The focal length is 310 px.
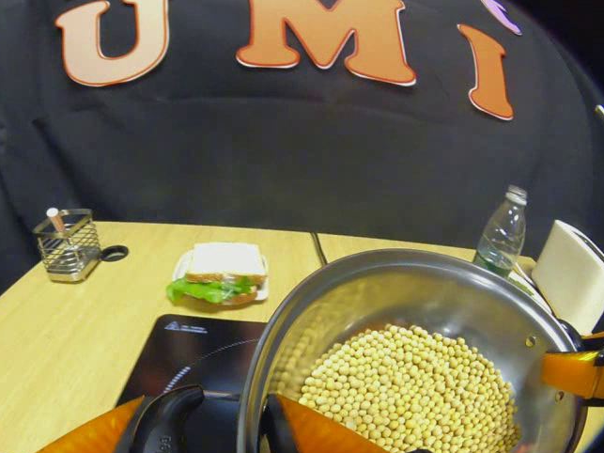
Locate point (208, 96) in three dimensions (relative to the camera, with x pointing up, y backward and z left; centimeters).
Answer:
(31.1, -54.9, 16.8)

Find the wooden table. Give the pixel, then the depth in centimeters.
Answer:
(43,366), 22.0 centimeters

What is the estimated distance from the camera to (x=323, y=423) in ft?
0.32

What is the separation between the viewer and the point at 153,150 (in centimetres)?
59.7

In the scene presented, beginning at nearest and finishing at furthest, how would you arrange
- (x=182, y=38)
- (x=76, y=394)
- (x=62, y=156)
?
(x=76, y=394) → (x=182, y=38) → (x=62, y=156)

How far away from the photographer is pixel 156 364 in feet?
0.76

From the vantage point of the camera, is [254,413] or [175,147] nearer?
[254,413]

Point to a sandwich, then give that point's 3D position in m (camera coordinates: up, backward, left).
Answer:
(216,272), at (-0.071, -0.396, 0.116)

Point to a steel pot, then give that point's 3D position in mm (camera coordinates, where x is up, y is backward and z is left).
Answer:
(399,264), at (-30, -220, -76)

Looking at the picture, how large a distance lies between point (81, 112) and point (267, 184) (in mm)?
489

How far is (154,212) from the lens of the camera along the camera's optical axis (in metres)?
0.68

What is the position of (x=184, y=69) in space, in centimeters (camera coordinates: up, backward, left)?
(38.1, -51.4, 20.5)

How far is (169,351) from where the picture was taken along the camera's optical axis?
24.9cm

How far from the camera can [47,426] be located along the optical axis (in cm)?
15.0

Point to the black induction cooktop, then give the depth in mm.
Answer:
[188,351], 254 mm

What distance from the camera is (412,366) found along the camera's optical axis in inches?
7.86

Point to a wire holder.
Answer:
(68, 245)

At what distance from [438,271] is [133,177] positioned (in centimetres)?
66.4

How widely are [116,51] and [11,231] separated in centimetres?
62.4

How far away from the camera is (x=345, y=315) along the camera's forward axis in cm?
21.3

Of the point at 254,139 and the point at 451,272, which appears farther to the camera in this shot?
the point at 254,139

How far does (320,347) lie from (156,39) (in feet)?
2.23
